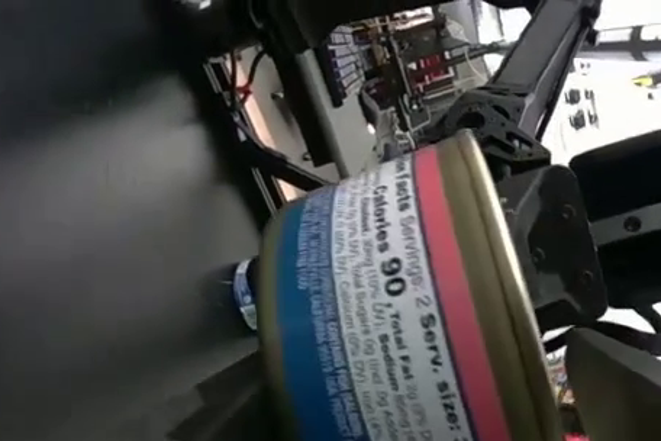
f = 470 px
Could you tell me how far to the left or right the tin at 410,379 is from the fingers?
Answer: Left by 8 mm
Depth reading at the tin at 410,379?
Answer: 78 mm
